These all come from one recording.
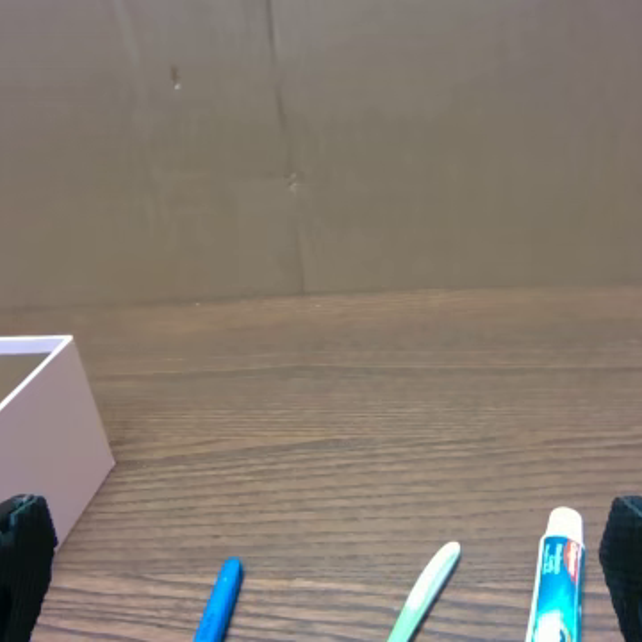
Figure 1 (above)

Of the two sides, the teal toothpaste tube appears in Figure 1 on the right.
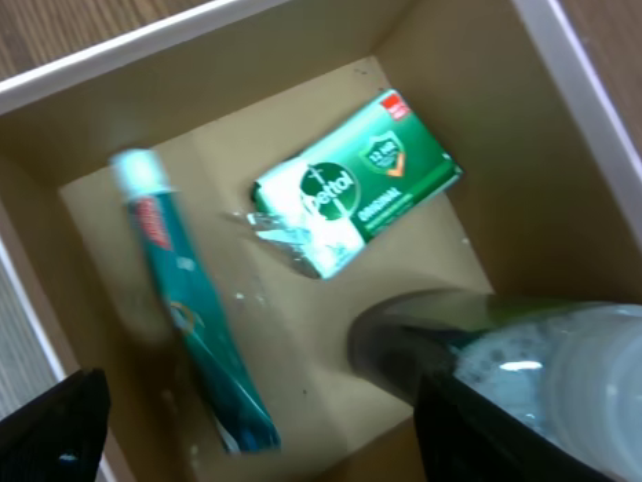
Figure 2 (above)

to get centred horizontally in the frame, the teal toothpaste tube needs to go right.
